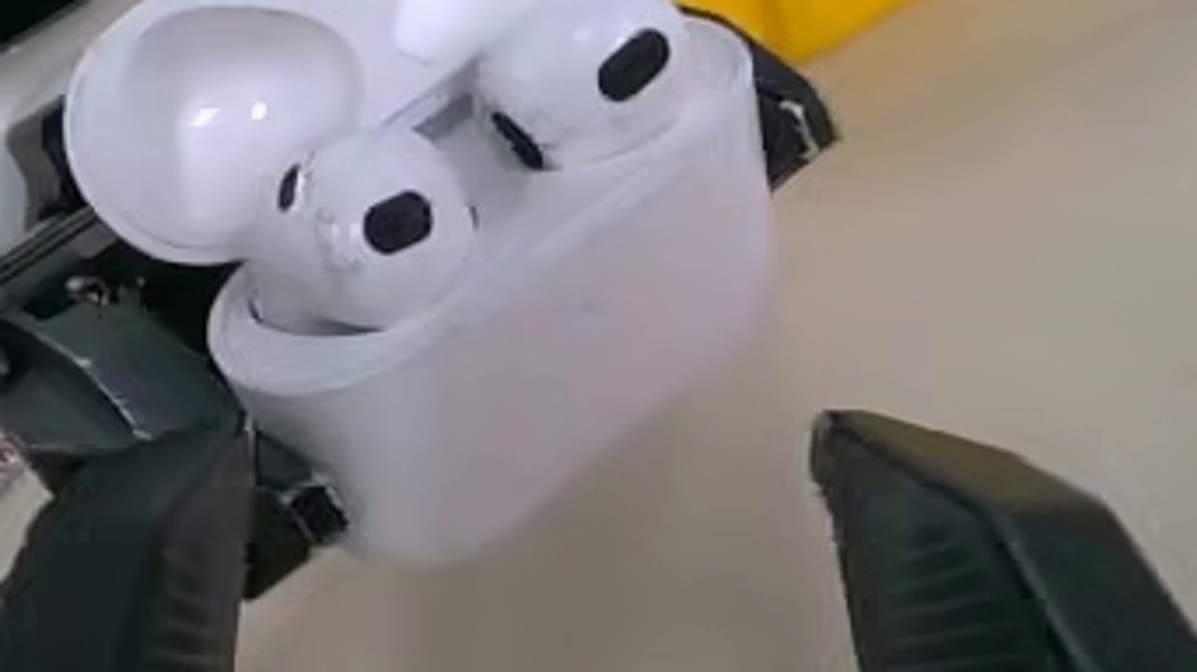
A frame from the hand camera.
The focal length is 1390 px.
<question>Tell me how wide the earbud @ (x=582, y=78) is.</question>
<answer>1.9 centimetres</answer>
<question>Compute the depth of the earbud @ (x=582, y=78) in camera coordinates.</question>
<answer>11.9 centimetres</answer>
<question>The white case @ (x=614, y=285) — depth?</question>
<answer>12.2 centimetres</answer>
